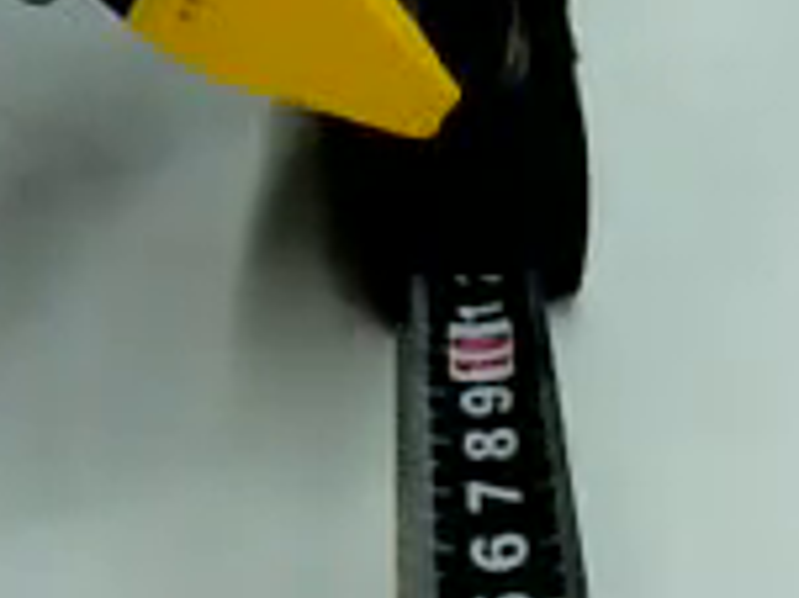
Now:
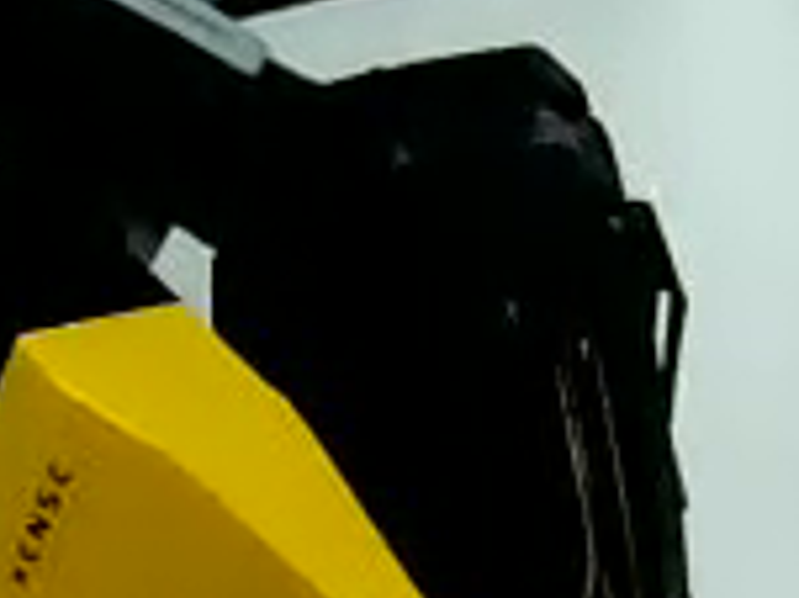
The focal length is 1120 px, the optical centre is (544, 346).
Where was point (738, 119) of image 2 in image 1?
out of view
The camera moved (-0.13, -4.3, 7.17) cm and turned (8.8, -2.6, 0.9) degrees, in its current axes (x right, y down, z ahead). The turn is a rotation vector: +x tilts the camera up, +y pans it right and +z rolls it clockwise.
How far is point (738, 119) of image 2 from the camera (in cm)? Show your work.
In image 1: out of view, so can't triangulate
Depth ≈ 30.3 cm
